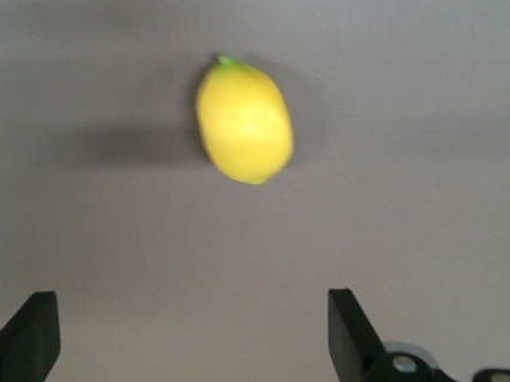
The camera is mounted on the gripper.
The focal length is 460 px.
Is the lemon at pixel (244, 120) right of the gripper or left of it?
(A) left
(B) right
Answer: B
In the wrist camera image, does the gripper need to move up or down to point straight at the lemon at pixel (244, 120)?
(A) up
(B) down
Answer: A
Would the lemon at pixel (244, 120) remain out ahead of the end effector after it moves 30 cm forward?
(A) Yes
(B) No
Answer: B
